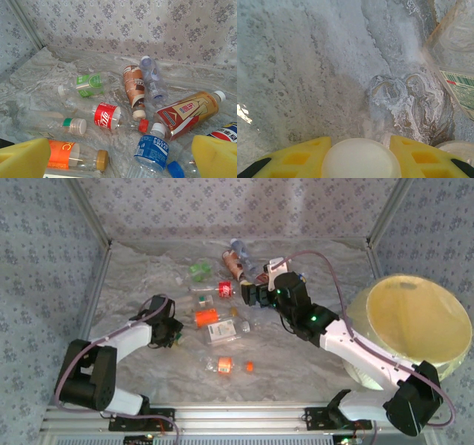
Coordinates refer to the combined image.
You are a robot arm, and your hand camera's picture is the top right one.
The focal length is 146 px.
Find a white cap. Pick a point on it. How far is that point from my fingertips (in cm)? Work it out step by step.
Where the fingertips would meet: pixel (359, 144), depth ≈ 9.3 cm
White cap: pixel (361, 159), depth ≈ 6.7 cm
Ahead = object depth − fingertip depth = 6.7 − 9.3 = -2.6 cm
Right of the fingertips ≈ 0.0 cm
Down from the fingertips ≈ -0.3 cm
Distance = √(ahead² + right² + down²) = √((-2.6)² + 0.0² + (-0.3)²) = 2.6 cm
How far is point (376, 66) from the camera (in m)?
0.090
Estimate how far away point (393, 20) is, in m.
0.085
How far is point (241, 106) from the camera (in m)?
0.070
